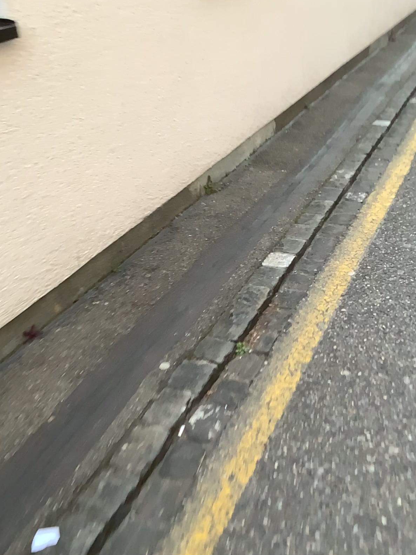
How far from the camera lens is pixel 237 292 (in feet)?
7.68

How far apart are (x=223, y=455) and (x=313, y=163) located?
2.46 metres

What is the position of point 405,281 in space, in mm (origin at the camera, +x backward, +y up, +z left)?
(-2316, -18, -821)

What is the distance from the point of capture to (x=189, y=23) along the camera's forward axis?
9.50 ft

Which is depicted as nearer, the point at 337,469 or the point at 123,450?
the point at 337,469

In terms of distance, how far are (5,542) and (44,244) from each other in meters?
1.11

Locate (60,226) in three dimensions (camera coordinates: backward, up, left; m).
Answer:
(-2.22, 0.20, 0.58)

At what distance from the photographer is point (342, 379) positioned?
6.04ft

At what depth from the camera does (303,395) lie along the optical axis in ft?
5.89

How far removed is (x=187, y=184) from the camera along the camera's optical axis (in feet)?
10.3

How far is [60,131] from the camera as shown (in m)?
2.14

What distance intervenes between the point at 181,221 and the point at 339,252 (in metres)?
0.87

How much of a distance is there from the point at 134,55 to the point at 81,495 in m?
1.86

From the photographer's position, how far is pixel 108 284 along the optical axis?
2.46 metres

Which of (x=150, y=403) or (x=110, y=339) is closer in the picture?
(x=150, y=403)

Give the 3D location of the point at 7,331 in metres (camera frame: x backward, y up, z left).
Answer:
(-2.07, -0.20, 0.74)

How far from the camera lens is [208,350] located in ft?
6.64

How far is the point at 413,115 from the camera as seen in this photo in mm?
4450

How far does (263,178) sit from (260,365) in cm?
173

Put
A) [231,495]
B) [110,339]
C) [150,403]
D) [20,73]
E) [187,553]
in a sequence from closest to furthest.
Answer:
1. [187,553]
2. [231,495]
3. [150,403]
4. [20,73]
5. [110,339]

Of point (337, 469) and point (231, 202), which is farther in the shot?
point (231, 202)

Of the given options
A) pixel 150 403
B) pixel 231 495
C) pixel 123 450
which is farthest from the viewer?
pixel 150 403

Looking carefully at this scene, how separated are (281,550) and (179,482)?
0.36m
